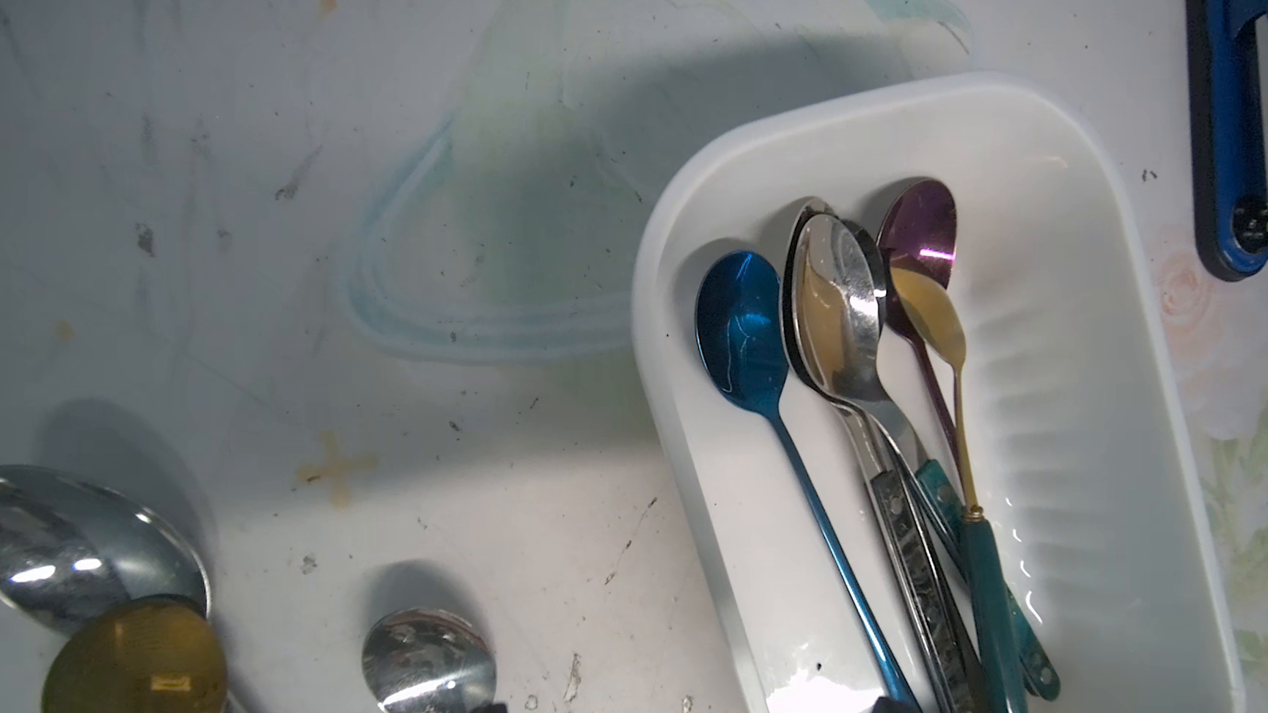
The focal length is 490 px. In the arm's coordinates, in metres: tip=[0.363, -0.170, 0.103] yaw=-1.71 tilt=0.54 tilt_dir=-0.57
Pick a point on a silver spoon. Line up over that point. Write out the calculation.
Silver spoon: at (427, 662)
Going straight down, the gripper lands at: (632, 569)
Error right in the picture ≈ -0.064 m
Error up in the picture ≈ -0.016 m
Picture right, in the arm's axes = (cos(yaw), sin(yaw)) = (cos(-1.71), sin(-1.71)) = (-0.139, -0.990)
Picture up, in the arm's axes = (-sin(yaw), cos(yaw)) = (0.990, -0.139)
Move = error right · picture right + error up · picture up = -0.064 · (-0.139, -0.990) + (-0.016) · (0.990, -0.139) = (-0.007, 0.066) m
New position = tip + move = (0.363, -0.170) + (-0.007, 0.066) = (0.356, -0.104) m
Length of the move = √((-0.007)² + 0.066²) = 0.066 m
Lined up before moving (within 0.02 m)? 0.066 ≥ 0.02, so no
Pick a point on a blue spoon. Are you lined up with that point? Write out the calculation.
Blue spoon: at (735, 310)
Going straight down, the gripper lands at: (632, 569)
Error right in the picture ≈ 0.031 m
Error up in the picture ≈ 0.086 m
Picture right, in the arm's axes = (cos(yaw), sin(yaw)) = (cos(-1.71), sin(-1.71)) = (-0.139, -0.990)
Picture up, in the arm's axes = (-sin(yaw), cos(yaw)) = (0.990, -0.139)
Move = error right · picture right + error up · picture up = 0.031 · (-0.139, -0.990) + 0.086 · (0.990, -0.139) = (0.081, -0.043) m
New position = tip + move = (0.363, -0.170) + (0.081, -0.043) = (0.444, -0.213) m
Length of the move = √(0.081² + (-0.043)²) = 0.092 m
Lined up (within 0.02 m)? 0.092 ≥ 0.02, so no
